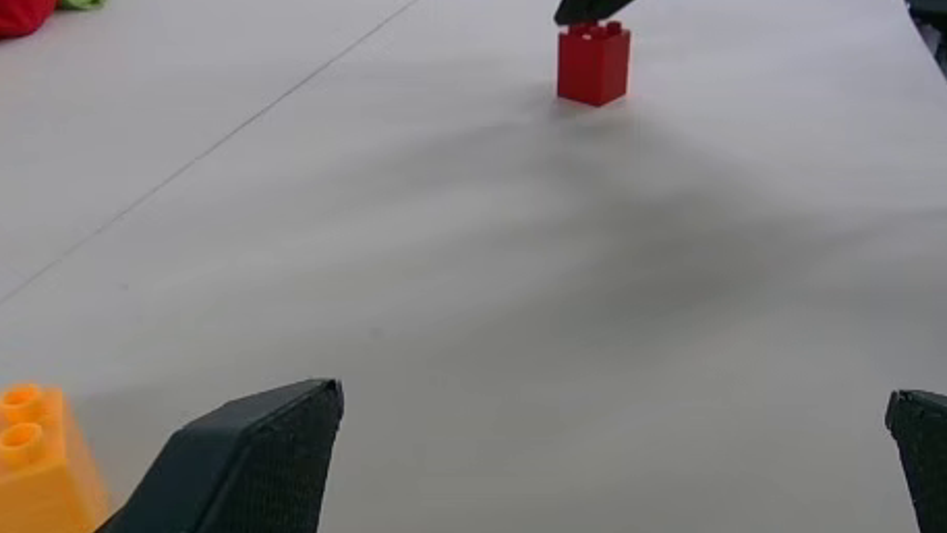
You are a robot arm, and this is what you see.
> How far should the jaws open to grab the red cube at 593,48? A rough figure will do.
About 4 centimeters
> I'm trying to figure out if the red cube at 593,48 or the orange cube at 5,488 is closer to the camera. Which?
The orange cube
> Report the point-to-point distance between the orange cube at 5,488 and the red cube at 593,48. A rough figure will do.
About 37 centimeters
